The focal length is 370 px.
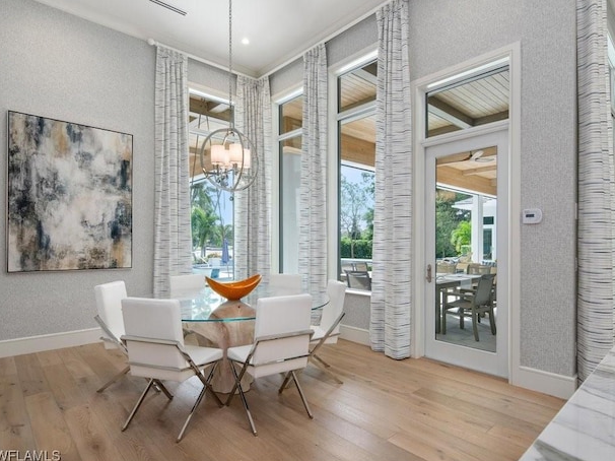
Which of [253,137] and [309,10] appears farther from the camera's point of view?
[253,137]

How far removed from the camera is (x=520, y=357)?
3.04 metres

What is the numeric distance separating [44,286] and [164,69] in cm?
305

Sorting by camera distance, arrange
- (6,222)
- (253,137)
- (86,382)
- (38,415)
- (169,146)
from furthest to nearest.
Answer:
(253,137)
(169,146)
(6,222)
(86,382)
(38,415)

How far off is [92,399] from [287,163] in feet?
13.1

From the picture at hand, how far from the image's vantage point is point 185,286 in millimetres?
3847

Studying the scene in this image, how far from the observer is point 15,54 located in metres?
3.86

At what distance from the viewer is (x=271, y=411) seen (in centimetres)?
261

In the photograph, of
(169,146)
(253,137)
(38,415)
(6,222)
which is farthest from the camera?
(253,137)

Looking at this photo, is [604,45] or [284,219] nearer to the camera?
[604,45]

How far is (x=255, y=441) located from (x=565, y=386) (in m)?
2.36

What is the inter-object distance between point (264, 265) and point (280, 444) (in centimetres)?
351

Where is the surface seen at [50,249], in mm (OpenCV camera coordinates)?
(-2840, 206, 4039)

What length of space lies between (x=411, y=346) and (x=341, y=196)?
6.74 ft

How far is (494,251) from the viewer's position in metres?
3.37

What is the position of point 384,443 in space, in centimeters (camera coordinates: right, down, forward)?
(46, 128, 221)

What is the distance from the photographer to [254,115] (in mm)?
5749

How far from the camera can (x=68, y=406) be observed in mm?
2677

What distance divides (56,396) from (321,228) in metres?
3.15

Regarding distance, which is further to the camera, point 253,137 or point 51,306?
point 253,137

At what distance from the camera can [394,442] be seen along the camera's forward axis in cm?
222

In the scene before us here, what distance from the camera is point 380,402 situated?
2.75m

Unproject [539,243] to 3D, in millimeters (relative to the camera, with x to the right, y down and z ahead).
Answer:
(1873, 102, 2950)
